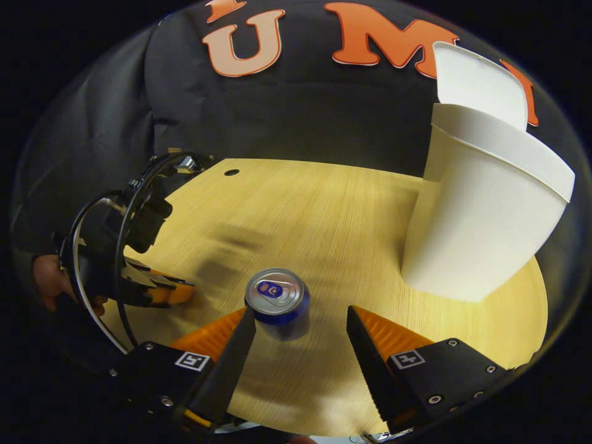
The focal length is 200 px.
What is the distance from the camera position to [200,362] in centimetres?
5.9

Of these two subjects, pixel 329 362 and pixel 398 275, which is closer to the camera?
pixel 329 362

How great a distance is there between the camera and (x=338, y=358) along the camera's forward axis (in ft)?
0.626

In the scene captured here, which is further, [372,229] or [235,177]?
[235,177]

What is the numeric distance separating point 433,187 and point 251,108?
589 mm

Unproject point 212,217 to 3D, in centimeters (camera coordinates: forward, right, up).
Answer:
(44.8, -20.2, 1.4)

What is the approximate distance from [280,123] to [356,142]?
24.7 centimetres

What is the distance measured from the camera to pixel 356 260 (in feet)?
1.064

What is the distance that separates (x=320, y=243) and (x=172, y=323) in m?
0.310

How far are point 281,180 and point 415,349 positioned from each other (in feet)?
1.834

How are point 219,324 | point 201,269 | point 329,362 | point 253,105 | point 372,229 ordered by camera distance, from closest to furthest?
point 219,324, point 329,362, point 201,269, point 372,229, point 253,105

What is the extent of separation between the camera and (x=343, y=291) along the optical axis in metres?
0.277

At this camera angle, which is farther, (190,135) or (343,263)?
(190,135)

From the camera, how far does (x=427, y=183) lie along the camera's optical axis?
9.76 inches

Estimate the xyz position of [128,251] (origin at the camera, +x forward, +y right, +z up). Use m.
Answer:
(0.354, -0.418, -0.079)

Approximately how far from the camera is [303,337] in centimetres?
22.0

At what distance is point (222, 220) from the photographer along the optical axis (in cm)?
43.6

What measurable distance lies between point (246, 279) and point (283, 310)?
174 millimetres

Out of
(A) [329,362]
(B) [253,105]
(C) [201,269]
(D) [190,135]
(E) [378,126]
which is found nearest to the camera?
(A) [329,362]

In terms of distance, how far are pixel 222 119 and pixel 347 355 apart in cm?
81.3

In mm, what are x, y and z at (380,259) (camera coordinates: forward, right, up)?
(319, 147, -74)

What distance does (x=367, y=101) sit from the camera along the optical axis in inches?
15.88

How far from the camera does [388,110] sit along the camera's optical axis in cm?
40.1
